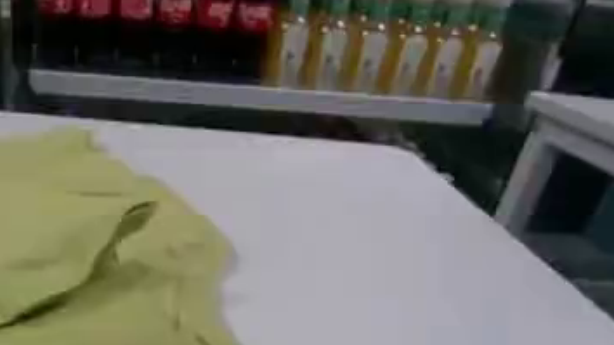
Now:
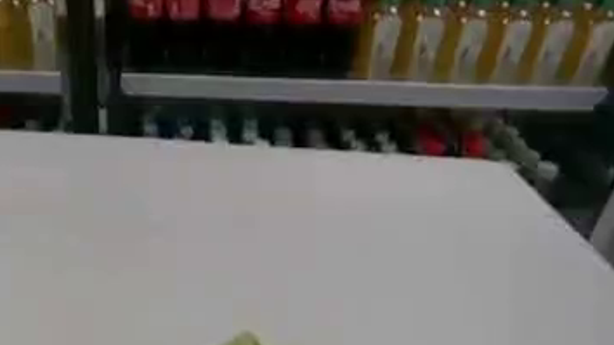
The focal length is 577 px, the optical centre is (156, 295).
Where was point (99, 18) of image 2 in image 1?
[5, 11]
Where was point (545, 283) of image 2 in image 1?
[452, 246]
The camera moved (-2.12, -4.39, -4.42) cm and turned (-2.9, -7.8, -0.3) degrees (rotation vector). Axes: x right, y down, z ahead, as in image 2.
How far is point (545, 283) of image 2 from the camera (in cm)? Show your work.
In image 1: (452, 246)
Lens distortion: small
With the camera's turn undone = (452, 246) rotated by (2.9, 7.8, 0.3) degrees = (562, 213)
Shift in y = 213 - 283 = -70 px
Pixels from centre = 213 - 295 = -82 px
Depth = (focal length * move down - pixels from centre * move ahead) / shift = (577 * (-4.39) - (-82) * (-4.42)) / (-70) = (-2533.03 - 362.44) / (-70) = -2895.47 / (-70) = 41.4 cm
